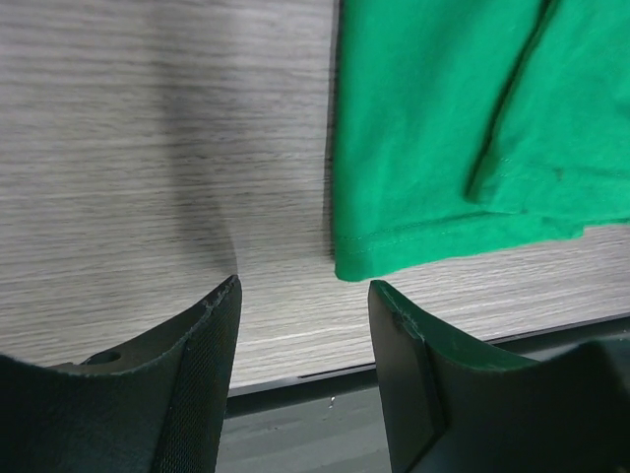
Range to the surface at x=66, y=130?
4.3 in.
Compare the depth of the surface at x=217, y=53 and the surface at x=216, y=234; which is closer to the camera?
The surface at x=217, y=53.
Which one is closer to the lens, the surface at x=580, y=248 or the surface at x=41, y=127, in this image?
The surface at x=41, y=127.
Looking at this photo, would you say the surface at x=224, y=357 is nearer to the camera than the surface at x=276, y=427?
Yes.
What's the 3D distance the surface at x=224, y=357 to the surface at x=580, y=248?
8.0 in.
